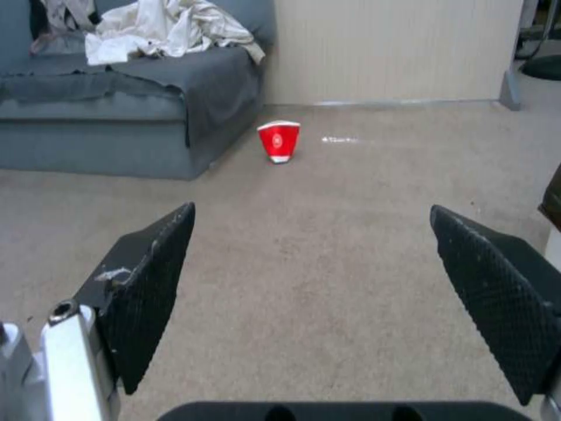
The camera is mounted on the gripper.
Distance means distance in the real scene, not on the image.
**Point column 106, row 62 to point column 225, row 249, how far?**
around 792 millimetres

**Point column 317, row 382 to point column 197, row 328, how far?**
around 223 millimetres

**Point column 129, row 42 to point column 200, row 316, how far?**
around 952 millimetres

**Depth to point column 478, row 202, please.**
around 769 millimetres

